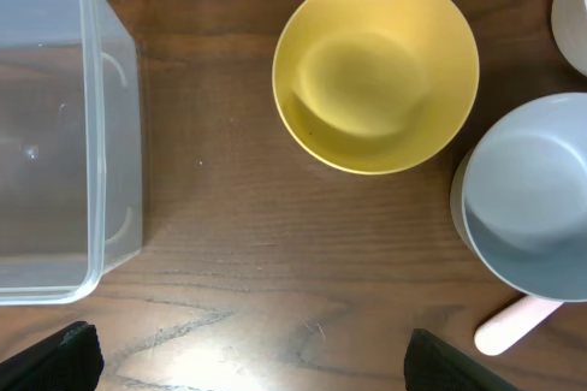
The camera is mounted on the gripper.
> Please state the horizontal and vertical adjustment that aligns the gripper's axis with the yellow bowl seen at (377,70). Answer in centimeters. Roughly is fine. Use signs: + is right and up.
[9, 5]
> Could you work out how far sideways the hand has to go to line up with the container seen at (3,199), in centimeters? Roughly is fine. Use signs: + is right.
-19
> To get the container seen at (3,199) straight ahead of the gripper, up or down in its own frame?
down
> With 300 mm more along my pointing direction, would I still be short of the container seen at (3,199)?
no
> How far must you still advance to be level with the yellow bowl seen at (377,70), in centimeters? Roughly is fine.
22
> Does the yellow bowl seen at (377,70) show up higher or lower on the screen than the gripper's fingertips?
higher
